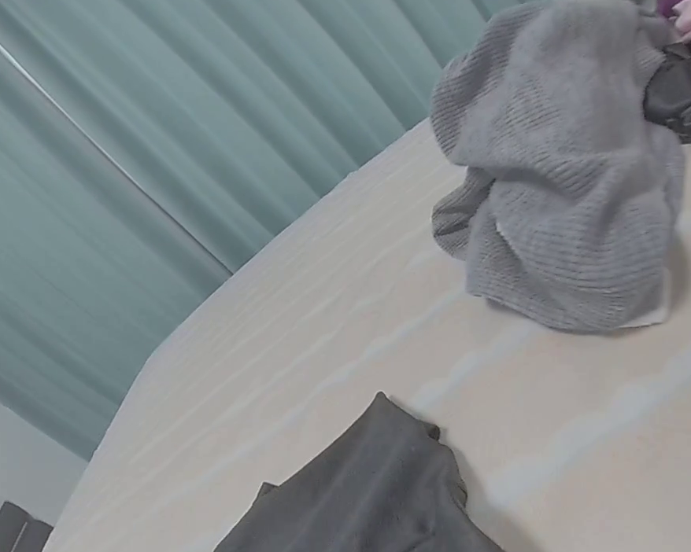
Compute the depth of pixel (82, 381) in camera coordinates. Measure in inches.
approximately 71.2 in

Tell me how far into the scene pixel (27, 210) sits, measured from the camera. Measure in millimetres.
approximately 1450 mm

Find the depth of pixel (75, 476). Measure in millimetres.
approximately 1943 mm

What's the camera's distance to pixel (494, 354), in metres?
approximately 0.199 m

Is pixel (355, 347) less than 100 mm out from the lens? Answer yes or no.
no

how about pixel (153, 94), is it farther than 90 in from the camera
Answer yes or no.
no

